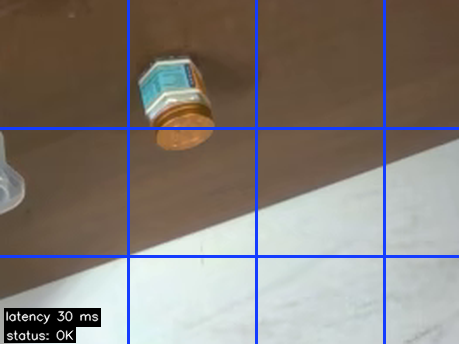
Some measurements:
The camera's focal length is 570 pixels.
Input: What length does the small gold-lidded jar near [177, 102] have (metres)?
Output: 0.062 m
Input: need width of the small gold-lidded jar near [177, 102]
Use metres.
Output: 0.042 m
